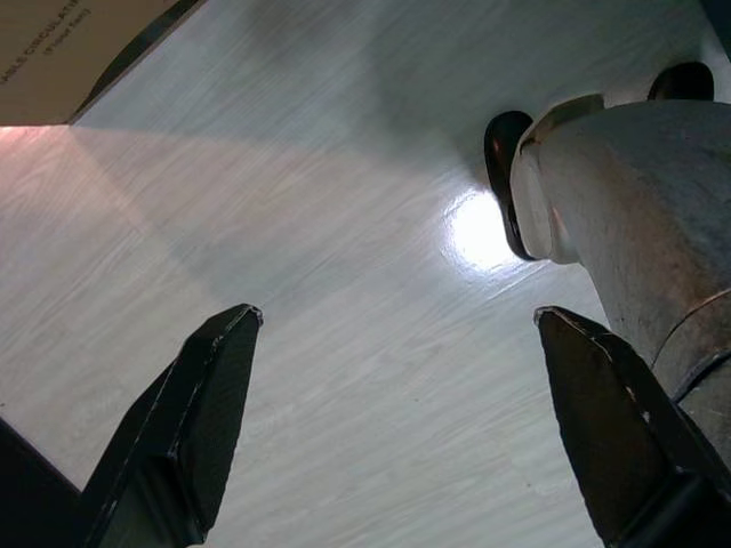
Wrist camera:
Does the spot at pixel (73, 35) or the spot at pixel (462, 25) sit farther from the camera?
The spot at pixel (462, 25)
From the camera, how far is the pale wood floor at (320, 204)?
61.3 cm
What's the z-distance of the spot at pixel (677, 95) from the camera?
51.3 cm
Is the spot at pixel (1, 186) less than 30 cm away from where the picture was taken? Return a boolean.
False
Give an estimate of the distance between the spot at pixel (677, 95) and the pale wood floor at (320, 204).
43.2 cm
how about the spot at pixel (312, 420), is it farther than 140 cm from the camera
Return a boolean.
False
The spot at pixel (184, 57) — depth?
57.4 cm
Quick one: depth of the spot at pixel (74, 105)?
57.1 cm
